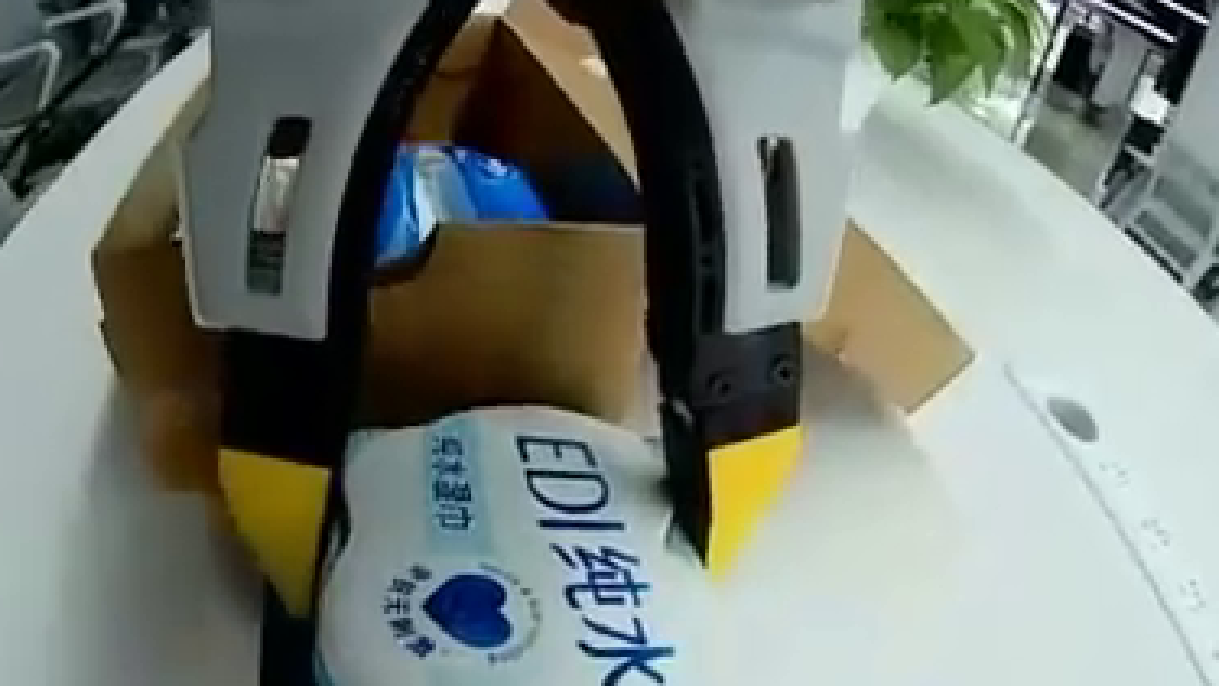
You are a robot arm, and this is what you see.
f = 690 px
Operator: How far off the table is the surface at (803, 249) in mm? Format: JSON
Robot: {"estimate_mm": 125}
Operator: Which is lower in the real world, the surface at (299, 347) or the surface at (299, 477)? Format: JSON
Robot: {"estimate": "surface at (299, 477)"}
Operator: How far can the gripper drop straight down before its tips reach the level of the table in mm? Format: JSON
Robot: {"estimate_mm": 46}
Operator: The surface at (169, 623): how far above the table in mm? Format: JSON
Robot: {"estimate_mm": 0}
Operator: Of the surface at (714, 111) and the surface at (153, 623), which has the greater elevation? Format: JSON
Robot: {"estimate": "surface at (714, 111)"}
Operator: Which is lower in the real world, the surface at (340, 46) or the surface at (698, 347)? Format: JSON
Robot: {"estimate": "surface at (698, 347)"}
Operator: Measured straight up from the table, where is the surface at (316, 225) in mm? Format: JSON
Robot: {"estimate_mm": 122}
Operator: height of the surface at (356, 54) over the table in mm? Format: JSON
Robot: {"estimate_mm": 147}
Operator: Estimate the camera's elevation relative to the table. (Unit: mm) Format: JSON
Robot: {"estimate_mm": 172}
